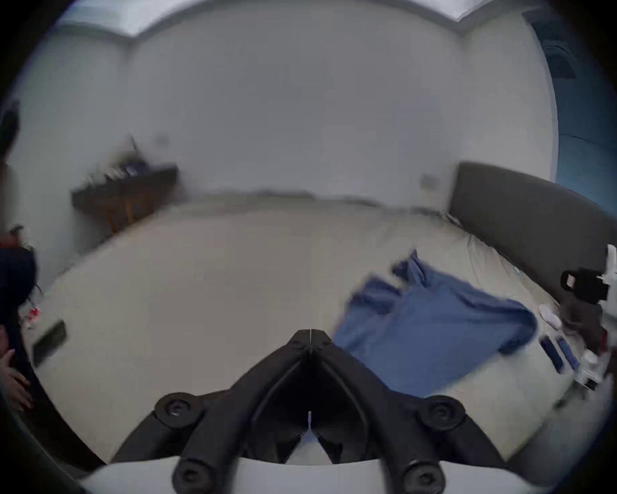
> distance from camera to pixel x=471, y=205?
102.8 cm.
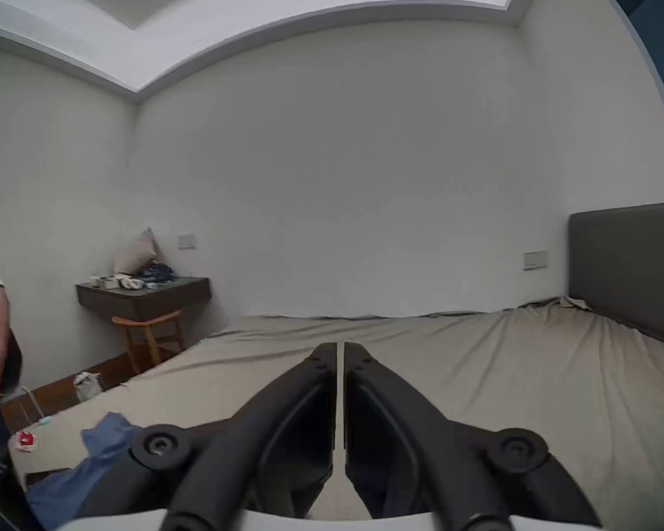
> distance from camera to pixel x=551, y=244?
108.1 cm.
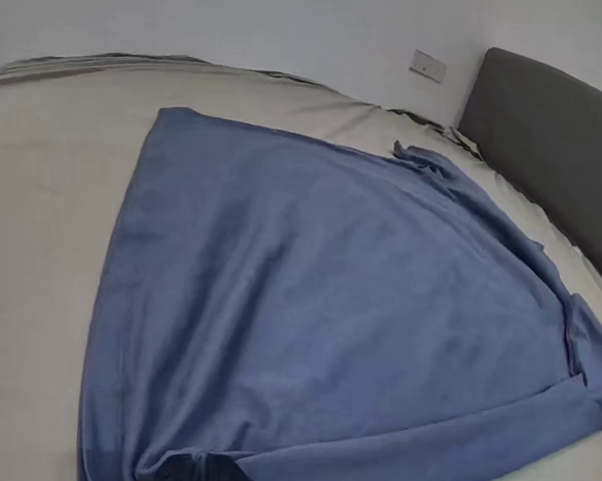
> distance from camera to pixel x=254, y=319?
19.5 cm.
